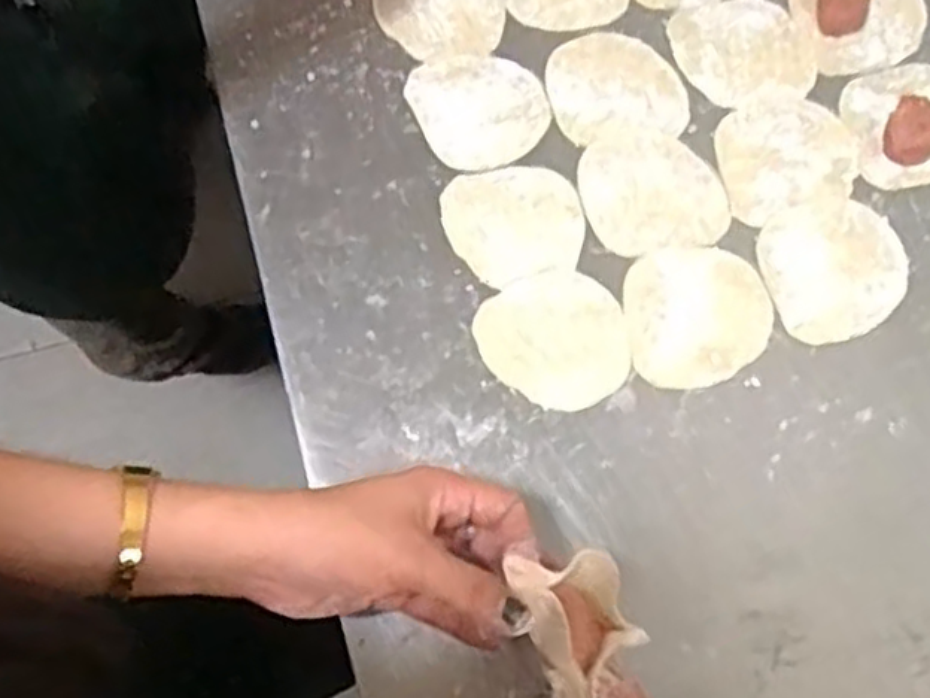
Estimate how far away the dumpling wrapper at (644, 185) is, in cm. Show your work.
Edges: (578, 190), (725, 191)
Physical size ≈ 8.3 cm
Size in pixels = √((725 − 578)² + (191 − 190)²) = 147 px
Focal length ≈ 1000 px
Depth = focal length × physical size / size in pixels = 1000 × 8.3 / 147 = 56.5 cm
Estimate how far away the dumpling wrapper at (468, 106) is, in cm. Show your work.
Edges: (411, 111), (551, 112)
Physical size ≈ 8.0 cm
Size in pixels = √((551 − 411)² + (112 − 111)²) = 140 px
Depth = focal length × physical size / size in pixels = 1000 × 8.0 / 140 = 57.1 cm
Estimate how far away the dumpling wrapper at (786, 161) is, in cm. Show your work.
Edges: (721, 177), (848, 130)
Physical size ≈ 7.7 cm
Size in pixels = √((848 − 721)² + (177 − 130)²) = 135 px
Depth = focal length × physical size / size in pixels = 1000 × 7.7 / 135 = 57.0 cm
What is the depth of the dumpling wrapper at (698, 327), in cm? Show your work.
Edges: (624, 317), (774, 317)
Physical size ≈ 8.1 cm
Size in pixels = 774 − 624 = 150 px
Depth = focal length × physical size / size in pixels = 1000 × 8.1 / 150 = 54.0 cm
